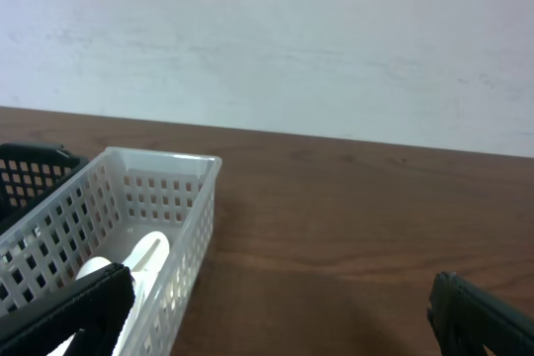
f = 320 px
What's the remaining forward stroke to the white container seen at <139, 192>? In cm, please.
Around 23.6 cm.
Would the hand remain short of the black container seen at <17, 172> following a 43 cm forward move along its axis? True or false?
False.
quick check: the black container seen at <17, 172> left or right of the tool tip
Left.
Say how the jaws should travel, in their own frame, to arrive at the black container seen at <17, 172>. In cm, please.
Left 26.9 cm, down 6.0 cm, forward 22.3 cm.
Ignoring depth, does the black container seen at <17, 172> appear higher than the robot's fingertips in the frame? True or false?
True.
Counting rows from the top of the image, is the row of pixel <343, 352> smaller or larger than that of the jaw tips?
Larger.
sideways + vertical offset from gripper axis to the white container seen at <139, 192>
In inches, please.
Left 6.0 in, down 3.5 in.
